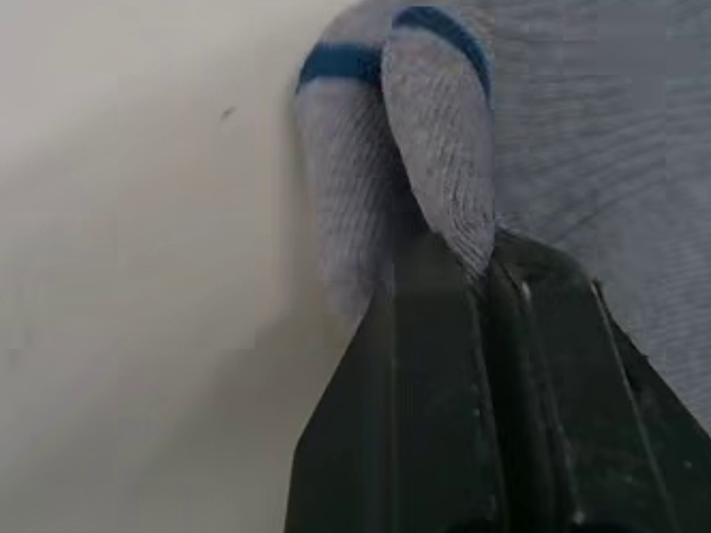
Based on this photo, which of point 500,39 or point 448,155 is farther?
point 500,39

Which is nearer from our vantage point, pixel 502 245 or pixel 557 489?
pixel 557 489

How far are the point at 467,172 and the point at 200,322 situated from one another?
1.95 inches

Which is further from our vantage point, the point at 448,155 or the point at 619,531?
the point at 448,155

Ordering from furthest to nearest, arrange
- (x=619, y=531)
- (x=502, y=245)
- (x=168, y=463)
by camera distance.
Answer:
(x=168, y=463) > (x=502, y=245) > (x=619, y=531)

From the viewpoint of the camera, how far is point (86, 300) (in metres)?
0.12

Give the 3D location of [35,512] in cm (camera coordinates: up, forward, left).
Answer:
(-3.2, 11.6, 4.1)

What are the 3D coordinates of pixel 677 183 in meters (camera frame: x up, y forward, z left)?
(0.013, 0.126, -0.049)

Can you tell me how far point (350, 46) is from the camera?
0.400ft

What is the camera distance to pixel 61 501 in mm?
117

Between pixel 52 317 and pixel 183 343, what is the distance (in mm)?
19

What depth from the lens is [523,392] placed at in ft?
0.22

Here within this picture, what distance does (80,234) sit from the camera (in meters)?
0.13

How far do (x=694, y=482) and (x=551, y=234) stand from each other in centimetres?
6.0

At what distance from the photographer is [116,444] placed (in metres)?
0.12

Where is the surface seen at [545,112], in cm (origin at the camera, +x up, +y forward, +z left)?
(2.3, 12.4, -2.8)

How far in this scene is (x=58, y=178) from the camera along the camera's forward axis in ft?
0.42

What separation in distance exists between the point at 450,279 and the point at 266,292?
1.95 inches

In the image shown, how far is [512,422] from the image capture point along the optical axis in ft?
0.22

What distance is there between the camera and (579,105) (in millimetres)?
126

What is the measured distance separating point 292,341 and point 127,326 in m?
0.02

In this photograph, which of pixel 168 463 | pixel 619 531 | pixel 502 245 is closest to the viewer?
pixel 619 531

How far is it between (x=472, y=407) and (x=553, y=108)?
7.2 centimetres
